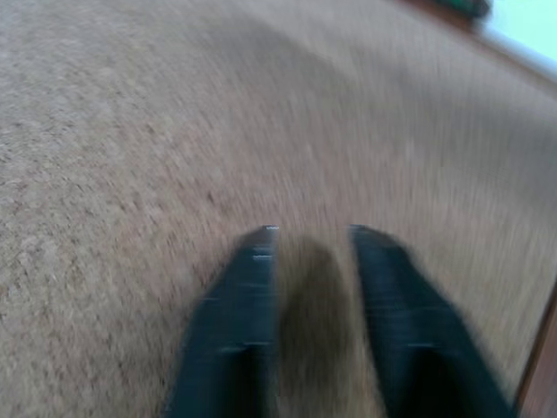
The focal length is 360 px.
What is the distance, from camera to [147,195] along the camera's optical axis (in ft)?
0.374

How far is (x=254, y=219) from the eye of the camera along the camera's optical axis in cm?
11.7

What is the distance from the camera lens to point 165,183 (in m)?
0.118

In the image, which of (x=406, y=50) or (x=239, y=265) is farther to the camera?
(x=406, y=50)

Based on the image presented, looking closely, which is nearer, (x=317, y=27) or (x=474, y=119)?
(x=474, y=119)

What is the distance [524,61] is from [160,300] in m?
0.279

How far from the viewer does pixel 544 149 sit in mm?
180

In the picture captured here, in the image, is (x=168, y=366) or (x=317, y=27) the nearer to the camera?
(x=168, y=366)

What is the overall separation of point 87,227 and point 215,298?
0.054 metres

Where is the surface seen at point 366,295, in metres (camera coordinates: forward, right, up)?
(0.083, 0.021, -0.020)

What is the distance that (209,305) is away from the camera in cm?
7.2

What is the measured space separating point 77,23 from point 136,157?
0.294 ft

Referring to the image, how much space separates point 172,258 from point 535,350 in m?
0.114

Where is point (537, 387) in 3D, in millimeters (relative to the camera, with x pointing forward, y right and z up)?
(101, 75, -51)

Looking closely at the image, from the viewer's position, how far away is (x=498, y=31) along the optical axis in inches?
11.16

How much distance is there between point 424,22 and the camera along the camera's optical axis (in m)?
0.245

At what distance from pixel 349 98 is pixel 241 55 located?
5.6cm

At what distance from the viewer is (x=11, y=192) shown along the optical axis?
0.105 metres

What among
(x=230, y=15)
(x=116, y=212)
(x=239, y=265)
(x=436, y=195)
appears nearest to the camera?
(x=239, y=265)

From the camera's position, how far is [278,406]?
85 millimetres

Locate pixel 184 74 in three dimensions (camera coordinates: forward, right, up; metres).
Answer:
(0.155, -0.041, 0.059)

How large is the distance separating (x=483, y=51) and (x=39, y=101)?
261mm

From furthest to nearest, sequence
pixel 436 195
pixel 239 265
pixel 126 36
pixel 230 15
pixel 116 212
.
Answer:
pixel 230 15 > pixel 126 36 > pixel 436 195 > pixel 116 212 > pixel 239 265
